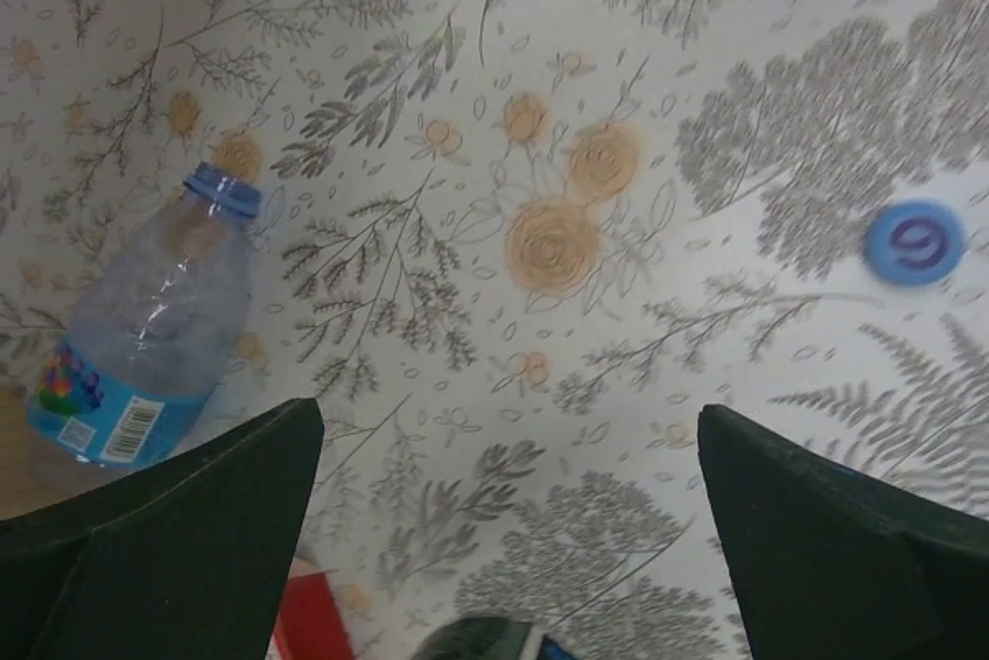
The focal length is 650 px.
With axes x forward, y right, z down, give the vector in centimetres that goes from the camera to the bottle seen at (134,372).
27.9, -16.5, 1.5
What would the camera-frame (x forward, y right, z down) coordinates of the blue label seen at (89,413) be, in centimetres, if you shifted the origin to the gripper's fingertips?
12.3, -18.0, 1.4
